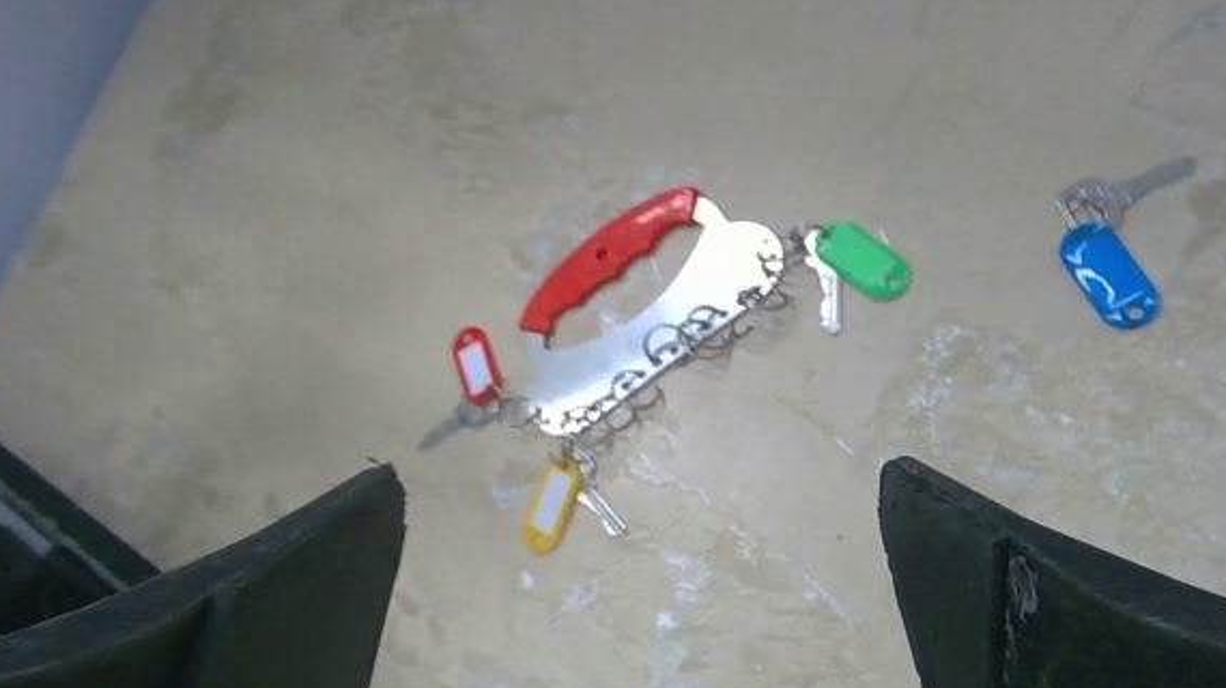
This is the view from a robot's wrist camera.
Input: A vertical line sweeps across the photo from left to right. Which does it reach last, the blue tag at (1095, 254) or the red clip?
Output: the blue tag
Input: Which direction, left or right as seen in the image, should the green-tagged key at (861, 259) be nudged to get it farther from the yellow tag at (556, 499)?
Output: right
Input: Seen from the camera, is the motion left or right when the hand shifts sideways from where the blue tag at (1095, 254) is to where the yellow tag at (556, 499) is?
Output: left
Input: Starting above the green-tagged key at (861, 259), does the gripper need to move left in the image to reach the red clip?
Output: yes
Input: If a gradient fades the image to black at its top edge, which of the yellow tag at (556, 499) or the red clip would be dimmed more?
Output: the red clip
